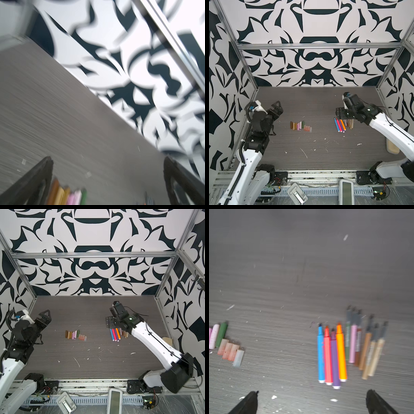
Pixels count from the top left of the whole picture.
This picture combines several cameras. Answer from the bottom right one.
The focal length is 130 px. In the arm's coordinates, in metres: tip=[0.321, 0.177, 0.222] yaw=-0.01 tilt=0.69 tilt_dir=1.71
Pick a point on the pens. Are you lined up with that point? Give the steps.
Pens: pixel (340, 351)
Where the gripper would land, going straight down: (323, 367)
Gap right in the image ≈ 0.040 m
Gap up in the image ≈ 0.033 m
Image right, in the arm's axes = (cos(yaw), sin(yaw)) = (cos(-0.01), sin(-0.01)) = (1.000, -0.010)
Image up, in the arm's axes = (-sin(yaw), cos(yaw)) = (0.010, 1.000)
Move = gap right * image right + gap up * image up = 0.040 * (1.000, -0.010) + 0.033 * (0.010, 1.000) = (0.040, 0.033) m
Target = tip + move = (0.321, 0.177) + (0.040, 0.033) = (0.361, 0.210) m
Length of the move = sqrt(0.040^2 + 0.033^2) = 0.052 m
Lined up (within 0.02 m)? 0.052 >= 0.02, so no
